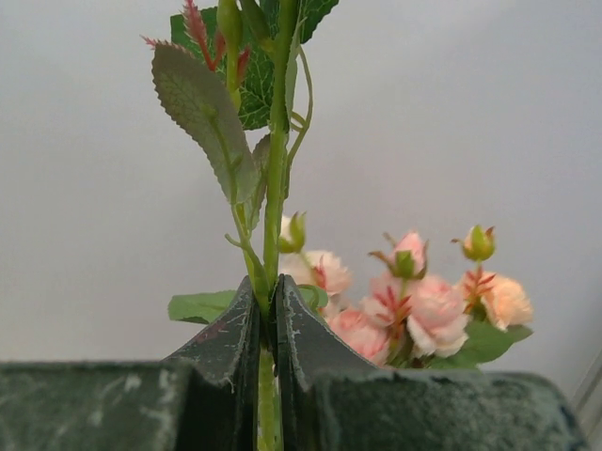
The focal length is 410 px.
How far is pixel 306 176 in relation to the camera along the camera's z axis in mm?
491

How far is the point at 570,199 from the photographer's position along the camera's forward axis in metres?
0.479

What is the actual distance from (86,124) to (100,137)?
0.074 feet

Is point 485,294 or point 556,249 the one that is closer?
point 485,294

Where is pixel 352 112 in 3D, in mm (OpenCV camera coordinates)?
(57, -128, 462)

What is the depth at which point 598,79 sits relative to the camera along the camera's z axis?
0.433 meters

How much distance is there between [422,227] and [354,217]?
0.277 feet

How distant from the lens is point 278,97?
11.3cm

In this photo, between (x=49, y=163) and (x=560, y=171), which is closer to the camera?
(x=560, y=171)

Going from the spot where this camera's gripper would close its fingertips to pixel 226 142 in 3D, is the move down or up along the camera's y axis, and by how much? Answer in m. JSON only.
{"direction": "up", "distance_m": 0.042}

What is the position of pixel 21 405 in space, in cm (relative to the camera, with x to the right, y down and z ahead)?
(-2.2, 1.4, 3.0)

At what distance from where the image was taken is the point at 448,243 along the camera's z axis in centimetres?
50.8

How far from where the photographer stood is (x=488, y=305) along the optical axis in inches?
13.73

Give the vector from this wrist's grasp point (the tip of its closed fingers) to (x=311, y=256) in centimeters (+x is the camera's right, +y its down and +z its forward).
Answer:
(2.0, 0.5, 19.6)

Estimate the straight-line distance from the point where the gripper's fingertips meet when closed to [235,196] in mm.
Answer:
50

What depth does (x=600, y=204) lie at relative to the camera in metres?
0.478

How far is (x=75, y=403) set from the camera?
0.100 feet

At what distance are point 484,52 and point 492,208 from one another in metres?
0.174

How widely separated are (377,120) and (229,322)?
407 mm

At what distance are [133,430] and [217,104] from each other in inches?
3.08

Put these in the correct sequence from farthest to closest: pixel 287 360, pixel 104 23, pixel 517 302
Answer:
pixel 104 23
pixel 517 302
pixel 287 360

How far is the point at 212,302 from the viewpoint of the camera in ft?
0.545

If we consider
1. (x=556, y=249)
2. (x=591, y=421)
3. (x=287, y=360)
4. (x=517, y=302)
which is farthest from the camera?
(x=591, y=421)

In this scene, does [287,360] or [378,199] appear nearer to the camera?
[287,360]

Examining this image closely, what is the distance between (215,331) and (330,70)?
0.409 metres

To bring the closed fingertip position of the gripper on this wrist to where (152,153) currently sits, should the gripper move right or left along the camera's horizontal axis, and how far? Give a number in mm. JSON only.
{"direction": "left", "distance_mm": 173}

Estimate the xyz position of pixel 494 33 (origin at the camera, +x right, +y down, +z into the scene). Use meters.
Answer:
(0.198, -0.197, 0.424)
